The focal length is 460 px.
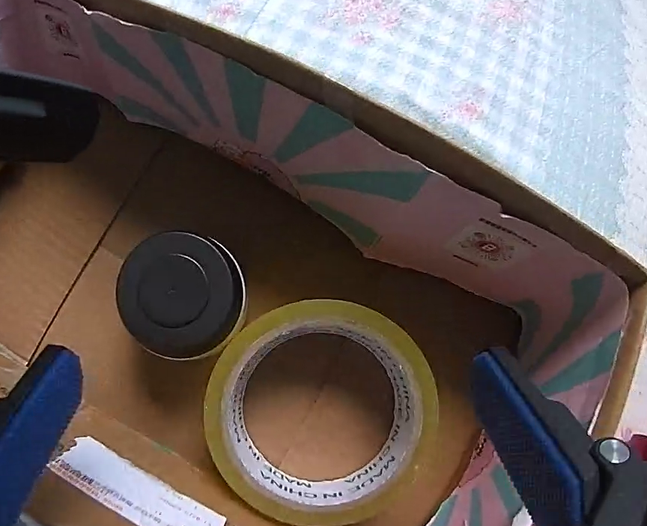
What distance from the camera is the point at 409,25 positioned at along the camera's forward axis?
10.13 inches

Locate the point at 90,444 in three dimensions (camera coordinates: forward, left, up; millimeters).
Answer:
(154, 89, -74)

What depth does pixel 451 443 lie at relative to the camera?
0.21m

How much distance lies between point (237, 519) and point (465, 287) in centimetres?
14.5

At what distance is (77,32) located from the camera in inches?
6.55

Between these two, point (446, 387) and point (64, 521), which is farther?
point (446, 387)

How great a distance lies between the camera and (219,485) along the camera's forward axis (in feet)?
0.59

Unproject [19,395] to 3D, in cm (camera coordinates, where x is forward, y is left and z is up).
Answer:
(8.0, 6.4, -3.0)

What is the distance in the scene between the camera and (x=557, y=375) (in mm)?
169

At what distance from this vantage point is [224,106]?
176 millimetres

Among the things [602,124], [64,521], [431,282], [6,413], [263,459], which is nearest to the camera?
[6,413]

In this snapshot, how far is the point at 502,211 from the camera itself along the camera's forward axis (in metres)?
0.15

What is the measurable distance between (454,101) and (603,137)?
0.361 ft

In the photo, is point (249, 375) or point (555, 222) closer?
point (555, 222)

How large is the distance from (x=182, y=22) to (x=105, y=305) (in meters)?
0.14

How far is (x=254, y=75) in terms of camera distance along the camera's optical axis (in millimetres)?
146

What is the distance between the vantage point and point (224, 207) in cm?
22.1

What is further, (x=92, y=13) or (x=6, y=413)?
(x=92, y=13)

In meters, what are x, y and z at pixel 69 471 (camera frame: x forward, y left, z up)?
(0.130, 0.085, -0.075)

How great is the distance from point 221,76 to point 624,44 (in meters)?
0.32

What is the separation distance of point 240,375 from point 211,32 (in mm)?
127

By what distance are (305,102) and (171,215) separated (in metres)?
0.10

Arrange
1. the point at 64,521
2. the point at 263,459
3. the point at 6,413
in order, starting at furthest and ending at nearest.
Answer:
1. the point at 263,459
2. the point at 64,521
3. the point at 6,413
